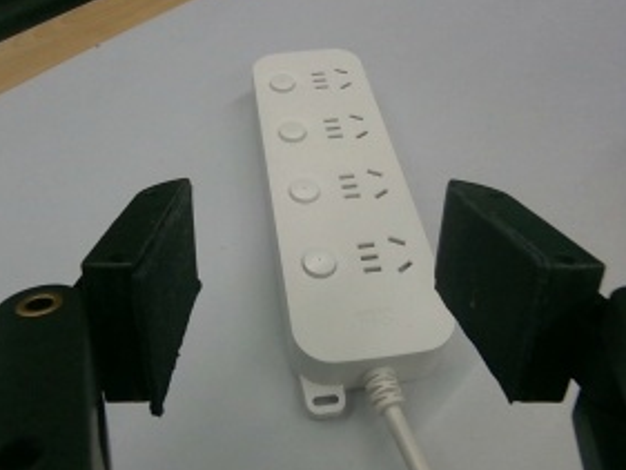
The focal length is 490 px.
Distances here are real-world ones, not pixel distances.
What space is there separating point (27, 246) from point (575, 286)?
0.262m

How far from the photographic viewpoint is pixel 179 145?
11.79 inches

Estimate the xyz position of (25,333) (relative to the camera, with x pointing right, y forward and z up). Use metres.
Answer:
(-0.041, 0.066, -0.014)

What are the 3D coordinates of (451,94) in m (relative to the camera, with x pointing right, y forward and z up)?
(0.093, 0.335, 0.095)

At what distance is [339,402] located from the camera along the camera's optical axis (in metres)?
0.202

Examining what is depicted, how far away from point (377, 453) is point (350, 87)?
0.650 feet

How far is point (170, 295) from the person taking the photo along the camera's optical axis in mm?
89

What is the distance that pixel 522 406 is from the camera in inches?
8.34

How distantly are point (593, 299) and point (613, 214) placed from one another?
23.0 cm

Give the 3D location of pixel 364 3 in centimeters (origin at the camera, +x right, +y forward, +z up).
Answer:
(4.2, 40.3, 19.2)

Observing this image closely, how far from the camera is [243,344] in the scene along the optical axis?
0.736 ft

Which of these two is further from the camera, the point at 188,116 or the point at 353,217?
the point at 188,116

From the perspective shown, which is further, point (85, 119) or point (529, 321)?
point (85, 119)

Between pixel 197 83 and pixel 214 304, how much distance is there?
0.578ft

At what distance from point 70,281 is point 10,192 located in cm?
8.1

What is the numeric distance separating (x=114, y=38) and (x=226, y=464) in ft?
1.071

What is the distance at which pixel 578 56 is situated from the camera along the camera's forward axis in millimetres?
361

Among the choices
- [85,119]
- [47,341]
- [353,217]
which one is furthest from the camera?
[85,119]

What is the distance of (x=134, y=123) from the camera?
12.26 inches

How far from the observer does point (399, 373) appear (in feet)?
0.671

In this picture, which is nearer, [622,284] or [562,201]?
[622,284]

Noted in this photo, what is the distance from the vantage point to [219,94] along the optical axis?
1.084 feet

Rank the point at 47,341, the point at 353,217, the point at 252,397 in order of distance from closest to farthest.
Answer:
the point at 47,341 < the point at 252,397 < the point at 353,217
